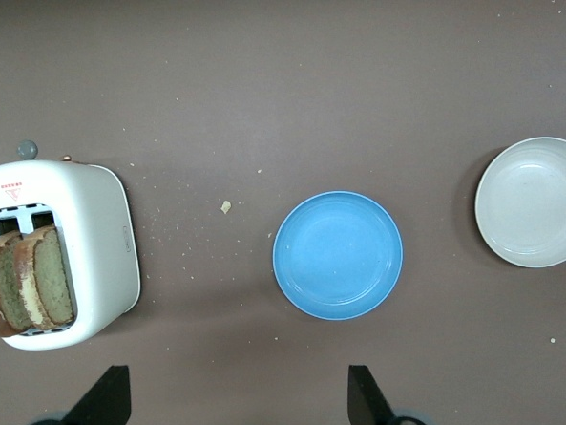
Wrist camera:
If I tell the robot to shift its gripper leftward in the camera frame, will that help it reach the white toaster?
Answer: yes
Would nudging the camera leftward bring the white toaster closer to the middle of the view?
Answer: yes
